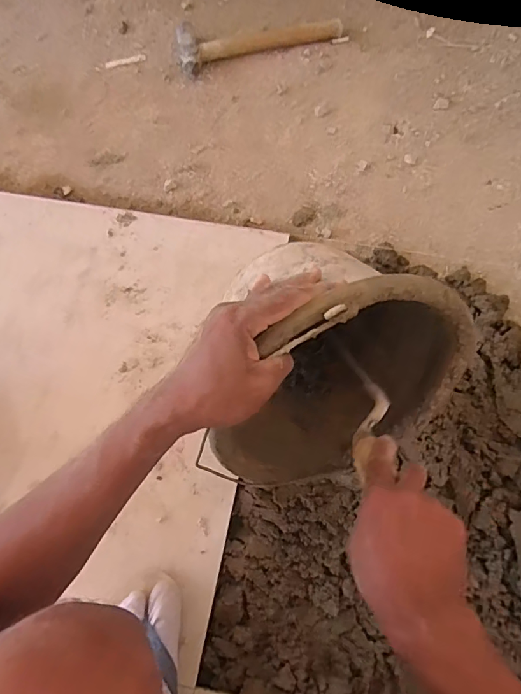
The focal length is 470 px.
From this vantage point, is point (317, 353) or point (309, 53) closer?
point (317, 353)

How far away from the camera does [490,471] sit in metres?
0.60

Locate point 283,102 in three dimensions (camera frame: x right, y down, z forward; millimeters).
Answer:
(41, -436, 841)

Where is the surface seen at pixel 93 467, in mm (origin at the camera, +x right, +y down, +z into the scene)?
(-115, 83, 326)

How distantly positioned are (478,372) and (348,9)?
0.73 metres

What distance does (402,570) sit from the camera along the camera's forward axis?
32.1cm

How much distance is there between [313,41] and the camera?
0.88m

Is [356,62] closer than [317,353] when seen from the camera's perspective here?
No

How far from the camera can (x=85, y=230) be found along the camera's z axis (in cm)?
73.0

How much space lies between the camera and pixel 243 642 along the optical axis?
54.8 cm

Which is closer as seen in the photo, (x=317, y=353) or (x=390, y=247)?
(x=317, y=353)

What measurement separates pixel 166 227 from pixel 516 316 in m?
0.54

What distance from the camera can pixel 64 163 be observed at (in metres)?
0.82

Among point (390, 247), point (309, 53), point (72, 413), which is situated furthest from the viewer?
point (309, 53)

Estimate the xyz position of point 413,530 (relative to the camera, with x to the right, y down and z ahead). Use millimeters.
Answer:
(107, 128, 329)

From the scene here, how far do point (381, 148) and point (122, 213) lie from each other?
0.44 m

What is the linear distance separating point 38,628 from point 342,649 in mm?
465

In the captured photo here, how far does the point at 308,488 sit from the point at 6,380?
1.478 feet

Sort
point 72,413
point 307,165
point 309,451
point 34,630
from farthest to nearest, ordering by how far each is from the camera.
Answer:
1. point 307,165
2. point 72,413
3. point 309,451
4. point 34,630

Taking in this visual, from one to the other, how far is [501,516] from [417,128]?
62.1 cm

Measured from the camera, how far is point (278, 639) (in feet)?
1.83

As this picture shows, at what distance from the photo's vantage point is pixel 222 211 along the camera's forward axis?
30.80 inches

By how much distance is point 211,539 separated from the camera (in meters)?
0.58
